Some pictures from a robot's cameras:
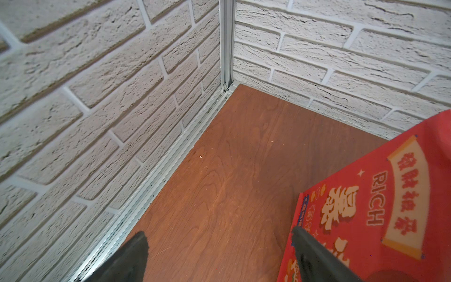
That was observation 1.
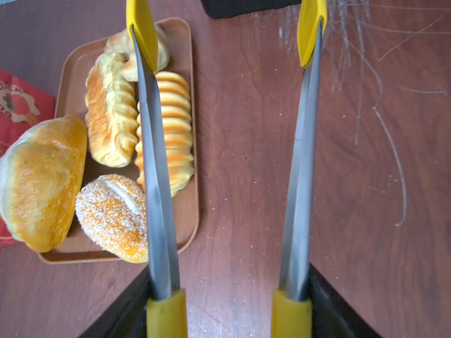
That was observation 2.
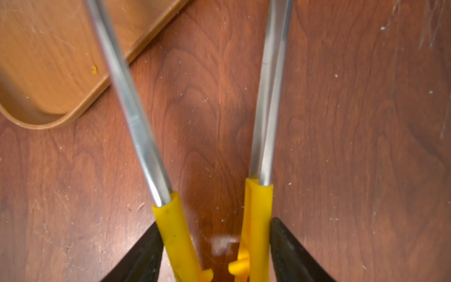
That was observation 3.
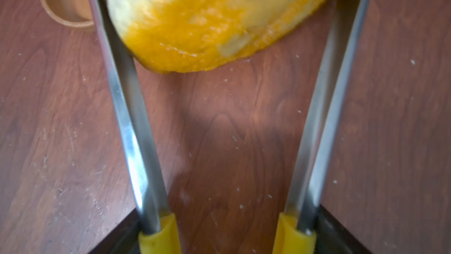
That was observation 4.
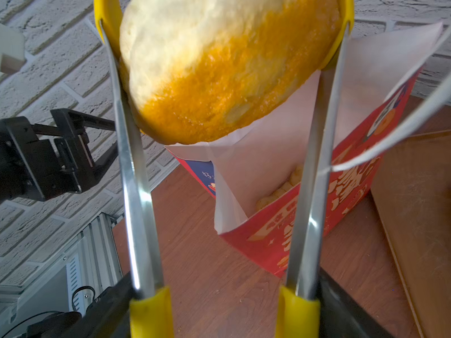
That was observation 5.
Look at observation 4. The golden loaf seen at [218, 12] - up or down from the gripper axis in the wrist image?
Up
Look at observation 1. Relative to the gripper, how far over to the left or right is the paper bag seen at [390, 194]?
Right 0.163m
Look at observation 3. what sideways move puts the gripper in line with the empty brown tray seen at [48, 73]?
Left 0.127m
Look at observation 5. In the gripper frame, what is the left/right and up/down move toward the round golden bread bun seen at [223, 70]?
Left 0.002m, up 0.086m
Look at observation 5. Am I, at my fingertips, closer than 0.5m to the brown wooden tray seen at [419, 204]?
Yes
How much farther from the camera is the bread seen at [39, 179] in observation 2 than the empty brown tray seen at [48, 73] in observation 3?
0.068m
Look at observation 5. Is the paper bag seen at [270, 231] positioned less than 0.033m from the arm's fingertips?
No
